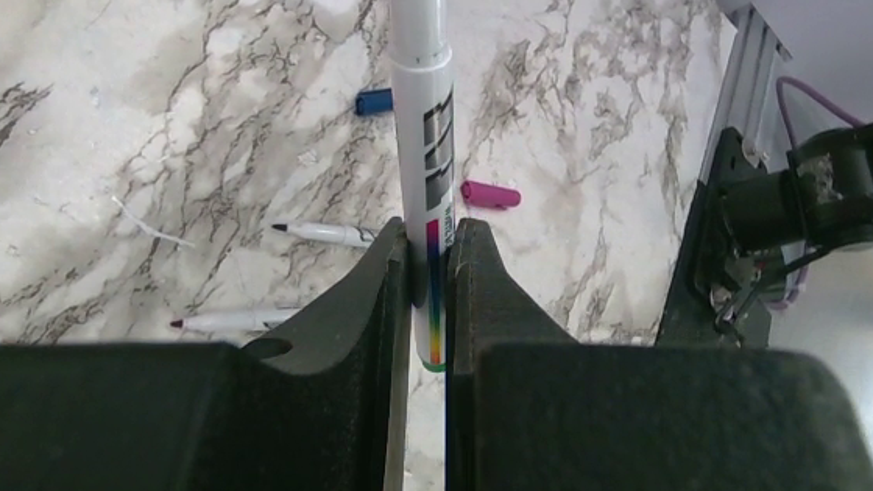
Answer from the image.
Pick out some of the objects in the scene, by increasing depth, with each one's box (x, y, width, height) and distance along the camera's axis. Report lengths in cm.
blue marker cap: [355, 89, 38, 26], 33.9 cm
pink marker cap: [460, 181, 61, 28], 36.6 cm

